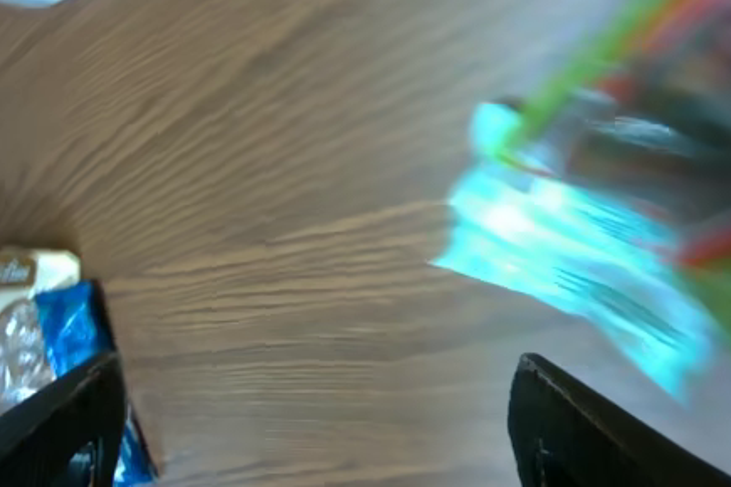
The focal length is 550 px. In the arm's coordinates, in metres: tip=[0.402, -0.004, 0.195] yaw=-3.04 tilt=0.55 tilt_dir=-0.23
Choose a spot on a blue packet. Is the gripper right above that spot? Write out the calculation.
Blue packet: at (71, 318)
Spot straight below the gripper: (526, 163)
Offset right in the image ≈ -0.342 m
Offset up in the image ≈ -0.170 m
Image right, in the arm's axes = (cos(yaw), sin(yaw)) = (cos(-3.04), sin(-3.04)) = (-0.995, -0.101)
Image up, in the arm's axes = (-sin(yaw), cos(yaw)) = (0.101, -0.995)
Move = offset right * image right + offset up * image up = -0.342 * (-0.995, -0.101) + (-0.170) * (0.101, -0.995) = (0.323, 0.204) m
Goal = tip + move = (0.402, -0.004) + (0.323, 0.204) = (0.725, 0.200) m
Distance to move = sqrt(0.323^2 + 0.204^2) = 0.382 m
Lined up (within 0.02 m)? 0.382 >= 0.02, so no
